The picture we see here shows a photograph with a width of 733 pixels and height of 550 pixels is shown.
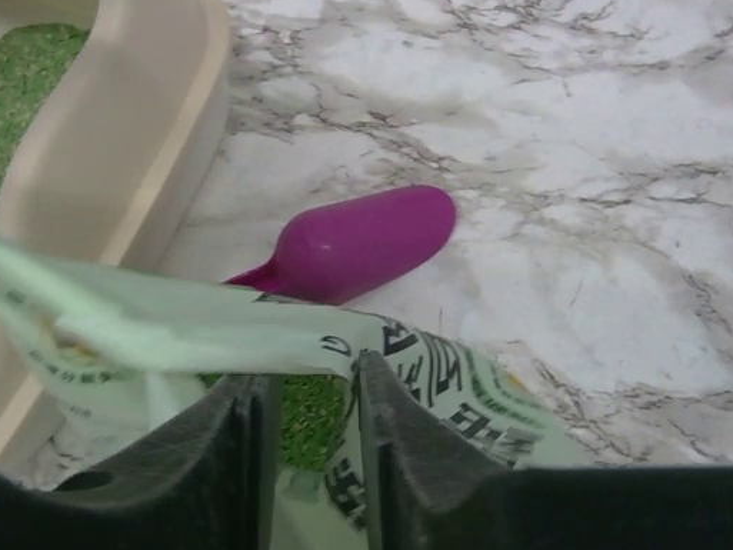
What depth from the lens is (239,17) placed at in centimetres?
46.8

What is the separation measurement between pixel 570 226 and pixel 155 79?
25.8 cm

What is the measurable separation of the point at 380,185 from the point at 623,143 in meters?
0.157

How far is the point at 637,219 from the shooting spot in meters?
0.387

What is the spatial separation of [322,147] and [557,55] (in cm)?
17.2

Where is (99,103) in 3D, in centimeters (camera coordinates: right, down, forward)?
(-12.9, -8.3, 29.5)

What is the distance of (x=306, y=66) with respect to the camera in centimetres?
44.7

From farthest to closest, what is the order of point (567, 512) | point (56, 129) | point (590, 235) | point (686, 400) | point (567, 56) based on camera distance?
1. point (567, 56)
2. point (590, 235)
3. point (686, 400)
4. point (56, 129)
5. point (567, 512)

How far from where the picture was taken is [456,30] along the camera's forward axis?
1.453ft

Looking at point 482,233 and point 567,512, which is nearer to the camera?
point 567,512

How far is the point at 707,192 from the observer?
387mm

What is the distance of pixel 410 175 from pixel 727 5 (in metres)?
0.243

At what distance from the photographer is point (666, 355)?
36.1cm

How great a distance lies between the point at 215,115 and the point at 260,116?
2.64 inches

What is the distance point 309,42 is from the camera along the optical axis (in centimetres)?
45.4

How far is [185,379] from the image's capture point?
0.475ft

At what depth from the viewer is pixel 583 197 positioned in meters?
0.395

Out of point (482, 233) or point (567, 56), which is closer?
point (482, 233)

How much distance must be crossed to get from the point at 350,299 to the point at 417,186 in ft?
0.276

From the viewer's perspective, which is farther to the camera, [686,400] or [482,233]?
[482,233]

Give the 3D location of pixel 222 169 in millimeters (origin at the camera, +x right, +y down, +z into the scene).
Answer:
(-101, -74, 429)

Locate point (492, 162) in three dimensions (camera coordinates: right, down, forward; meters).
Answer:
(0.082, -0.073, 0.409)

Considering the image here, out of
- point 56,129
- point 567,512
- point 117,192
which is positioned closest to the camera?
point 567,512
